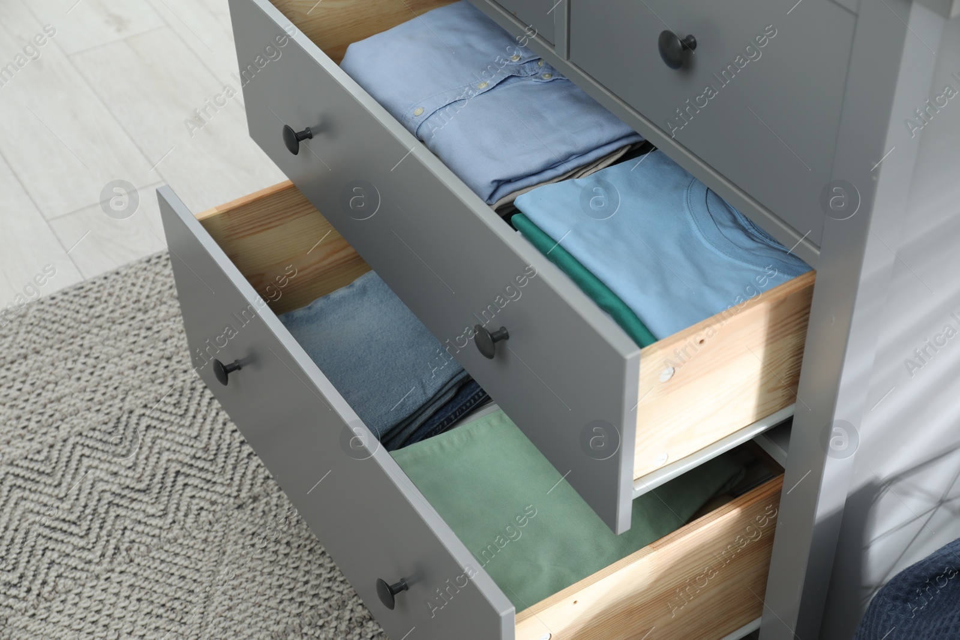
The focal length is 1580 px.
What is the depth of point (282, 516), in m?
2.280
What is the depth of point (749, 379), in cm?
163.7
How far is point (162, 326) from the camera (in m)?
2.586
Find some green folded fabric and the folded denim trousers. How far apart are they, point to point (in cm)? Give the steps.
Green folded fabric: pixel (540, 505), depth ≈ 198.0 cm
Folded denim trousers: pixel (377, 356), depth ≈ 220.3 cm
Gap in the image plane ≈ 28.6 cm
Depth gap = 220.3 - 198.0 = 22.3 cm
Distance = sqrt(gap in the image plane^2 + depth gap^2) = sqrt(28.6^2 + 22.3^2) = 36.3 cm
